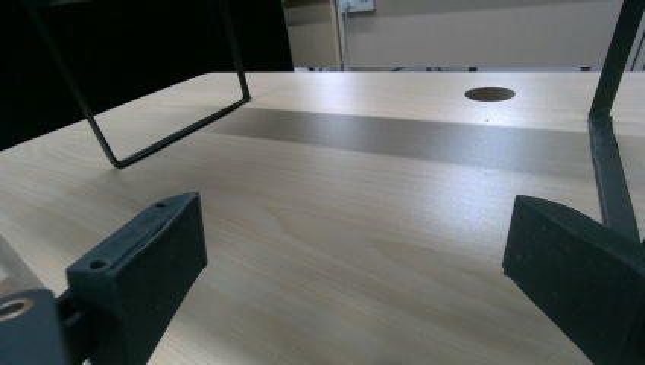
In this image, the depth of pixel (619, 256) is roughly 6cm.
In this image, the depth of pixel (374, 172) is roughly 35cm.
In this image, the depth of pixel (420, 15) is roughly 111cm.
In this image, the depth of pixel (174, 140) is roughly 49cm.
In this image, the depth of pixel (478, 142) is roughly 37cm.
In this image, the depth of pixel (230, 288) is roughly 24cm.
